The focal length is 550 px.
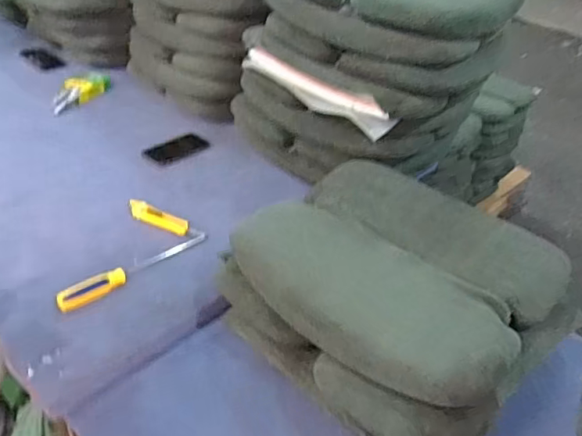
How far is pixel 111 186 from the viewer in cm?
122.3

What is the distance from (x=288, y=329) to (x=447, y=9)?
2.040 ft

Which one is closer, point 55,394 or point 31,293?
point 55,394

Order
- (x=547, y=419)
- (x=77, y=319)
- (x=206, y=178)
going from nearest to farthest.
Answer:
(x=547, y=419)
(x=77, y=319)
(x=206, y=178)

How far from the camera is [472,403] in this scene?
709 mm

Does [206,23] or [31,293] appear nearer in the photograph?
[31,293]

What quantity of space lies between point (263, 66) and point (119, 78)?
0.620m

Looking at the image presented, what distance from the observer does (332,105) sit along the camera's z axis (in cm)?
113.2

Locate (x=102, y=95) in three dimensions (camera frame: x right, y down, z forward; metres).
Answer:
(-0.533, -0.345, 1.556)

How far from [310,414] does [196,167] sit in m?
0.695

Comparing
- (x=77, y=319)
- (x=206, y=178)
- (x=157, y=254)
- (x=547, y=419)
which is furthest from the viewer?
(x=206, y=178)

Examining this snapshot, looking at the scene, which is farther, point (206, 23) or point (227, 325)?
point (206, 23)

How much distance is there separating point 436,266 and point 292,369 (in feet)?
0.918

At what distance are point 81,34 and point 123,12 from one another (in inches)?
6.33

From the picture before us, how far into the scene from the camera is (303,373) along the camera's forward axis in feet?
2.770

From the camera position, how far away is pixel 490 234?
94.6 cm

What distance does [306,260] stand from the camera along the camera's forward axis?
2.751 ft

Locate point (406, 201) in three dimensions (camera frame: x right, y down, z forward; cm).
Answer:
(21.5, -3.1, 102.7)

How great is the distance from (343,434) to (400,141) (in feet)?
1.937

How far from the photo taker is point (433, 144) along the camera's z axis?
127.2cm

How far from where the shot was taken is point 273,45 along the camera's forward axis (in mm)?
1177

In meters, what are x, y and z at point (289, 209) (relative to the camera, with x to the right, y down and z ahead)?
(-0.003, -0.014, 0.953)

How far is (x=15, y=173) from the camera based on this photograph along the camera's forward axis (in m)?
1.236
